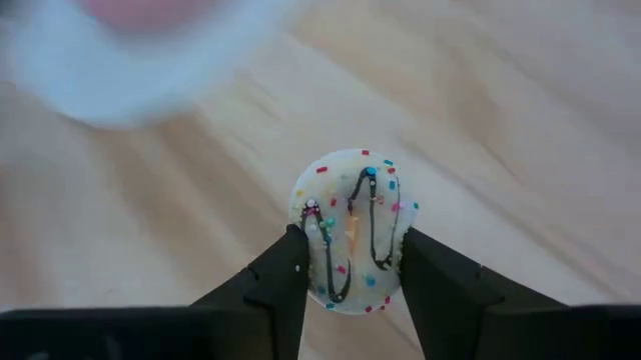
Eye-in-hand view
Which of the surface at (249, 38) and the surface at (422, 94) is the camera farther from?
surface at (249, 38)
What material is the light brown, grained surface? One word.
Wood
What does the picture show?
A black gripper holds a white, sprinkle-covered treat with dark squiggly lines above a light wooden surface, with a blurry white object at the upper left.
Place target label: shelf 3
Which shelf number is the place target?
Shelf 3
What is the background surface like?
Light wood with visible grain
In this picture, how far from the camera is the small white sprinkled donut at pixel (351, 227)? In inches, please. Digits only.
3.8
